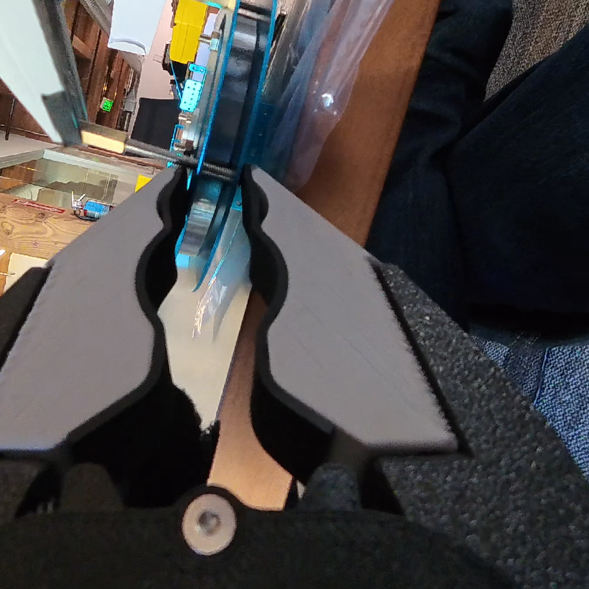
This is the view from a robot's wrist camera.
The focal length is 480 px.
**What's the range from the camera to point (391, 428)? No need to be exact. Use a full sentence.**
Relative to the camera, point (391, 428) sits at a depth of 7 cm.

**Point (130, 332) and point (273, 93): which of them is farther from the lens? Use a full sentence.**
From the camera's viewpoint, the farther of point (130, 332) and point (273, 93) is point (273, 93).

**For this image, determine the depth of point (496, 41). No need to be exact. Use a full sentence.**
The distance from the camera to point (496, 41) is 37 cm.

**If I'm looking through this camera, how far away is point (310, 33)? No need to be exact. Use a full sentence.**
Along the camera's viewing axis, point (310, 33) is 14 cm out.

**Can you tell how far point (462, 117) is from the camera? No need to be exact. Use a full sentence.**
The distance from the camera to point (462, 117) is 35 cm.

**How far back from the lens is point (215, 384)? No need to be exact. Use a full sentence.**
Looking through the camera, point (215, 384) is about 18 cm away.

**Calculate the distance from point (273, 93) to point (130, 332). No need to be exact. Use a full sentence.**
A straight line from point (273, 93) to point (130, 332) would be 11 cm long.

